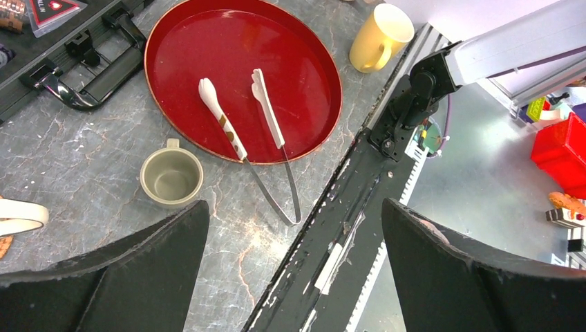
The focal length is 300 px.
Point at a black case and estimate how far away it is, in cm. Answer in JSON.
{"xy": [50, 54], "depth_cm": 33.1}
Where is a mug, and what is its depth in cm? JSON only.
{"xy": [387, 30], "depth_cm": 49.7}
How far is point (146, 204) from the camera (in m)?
0.363
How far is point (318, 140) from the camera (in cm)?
47.3
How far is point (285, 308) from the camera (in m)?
0.381
